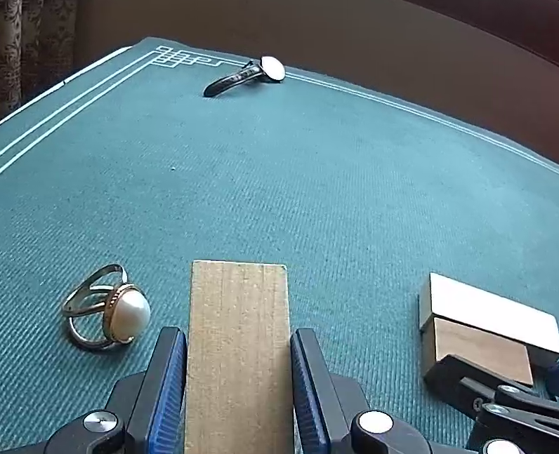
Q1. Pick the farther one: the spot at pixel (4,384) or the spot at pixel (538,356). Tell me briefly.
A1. The more distant is the spot at pixel (538,356).

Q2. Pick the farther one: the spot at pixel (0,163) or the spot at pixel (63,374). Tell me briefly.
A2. The more distant is the spot at pixel (0,163).

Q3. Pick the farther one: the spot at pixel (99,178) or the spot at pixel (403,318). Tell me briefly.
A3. The more distant is the spot at pixel (99,178).

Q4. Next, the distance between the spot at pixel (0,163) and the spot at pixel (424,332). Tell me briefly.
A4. 10.6in or so.

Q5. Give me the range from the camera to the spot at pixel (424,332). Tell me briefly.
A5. 8.0in or so.

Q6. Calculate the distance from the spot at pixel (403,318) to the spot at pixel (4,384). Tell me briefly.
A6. It's about 7.3in.

